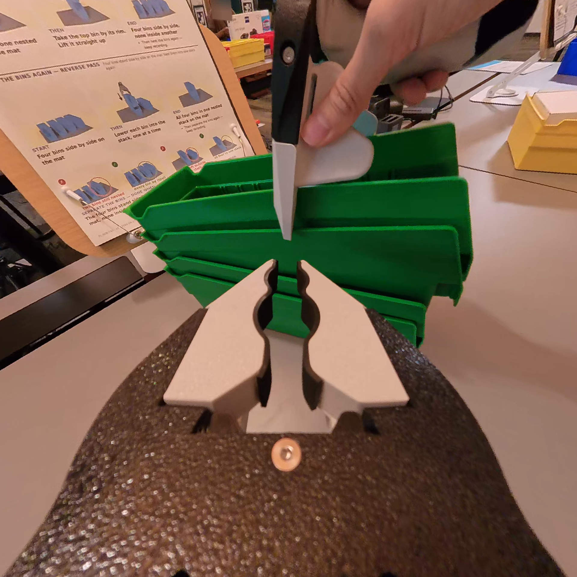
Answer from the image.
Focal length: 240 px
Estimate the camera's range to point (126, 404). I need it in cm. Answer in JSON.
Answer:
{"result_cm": 6.3}
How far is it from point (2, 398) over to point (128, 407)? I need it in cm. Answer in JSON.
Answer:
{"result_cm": 43.0}
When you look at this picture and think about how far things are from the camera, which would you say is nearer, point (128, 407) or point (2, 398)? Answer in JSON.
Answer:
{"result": "point (128, 407)"}
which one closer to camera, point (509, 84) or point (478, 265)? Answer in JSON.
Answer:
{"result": "point (478, 265)"}
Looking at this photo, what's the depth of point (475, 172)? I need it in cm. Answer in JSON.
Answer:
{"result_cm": 55.9}
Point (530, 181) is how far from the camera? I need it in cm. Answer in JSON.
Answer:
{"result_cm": 51.5}
